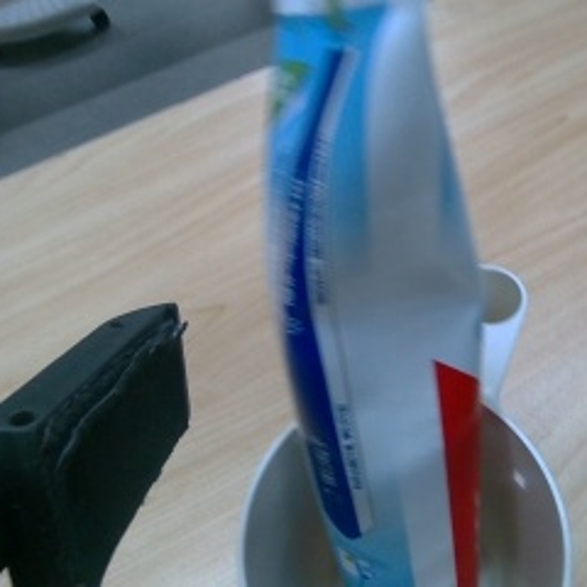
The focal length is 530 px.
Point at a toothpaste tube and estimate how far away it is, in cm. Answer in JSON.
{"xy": [375, 280], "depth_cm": 10.3}
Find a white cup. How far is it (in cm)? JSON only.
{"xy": [541, 544], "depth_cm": 13.6}
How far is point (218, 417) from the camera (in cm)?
24.7
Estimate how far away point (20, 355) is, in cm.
27.6
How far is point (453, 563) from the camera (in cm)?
13.6
